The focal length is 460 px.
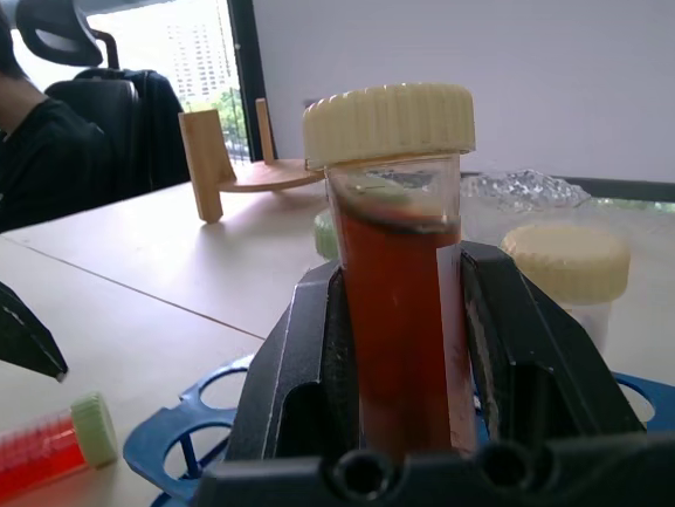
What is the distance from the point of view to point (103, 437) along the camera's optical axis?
0.21m

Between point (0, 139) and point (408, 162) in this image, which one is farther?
point (0, 139)

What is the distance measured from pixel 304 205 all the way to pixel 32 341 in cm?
45.1

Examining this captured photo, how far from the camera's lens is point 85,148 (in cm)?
95.9

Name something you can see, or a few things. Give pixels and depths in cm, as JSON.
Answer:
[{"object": "dark brown tube", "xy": [397, 289], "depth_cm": 8.2}]

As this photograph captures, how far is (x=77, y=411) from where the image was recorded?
215 millimetres

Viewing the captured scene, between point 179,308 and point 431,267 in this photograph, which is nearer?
point 431,267

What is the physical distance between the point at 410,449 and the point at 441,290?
3.3cm

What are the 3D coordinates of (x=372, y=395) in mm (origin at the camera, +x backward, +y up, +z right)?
(-90, -28, 7)

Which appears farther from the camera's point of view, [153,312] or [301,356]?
[153,312]

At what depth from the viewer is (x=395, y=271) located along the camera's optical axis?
8.2cm

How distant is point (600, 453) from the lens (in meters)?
0.06

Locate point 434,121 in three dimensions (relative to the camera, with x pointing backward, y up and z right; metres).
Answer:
(-0.076, 0.022, 0.016)

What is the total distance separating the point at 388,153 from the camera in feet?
0.25

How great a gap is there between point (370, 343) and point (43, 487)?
0.20 metres

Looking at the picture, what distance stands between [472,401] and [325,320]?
0.04m

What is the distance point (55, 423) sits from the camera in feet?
0.70

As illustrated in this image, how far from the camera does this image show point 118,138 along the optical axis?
1.05 meters
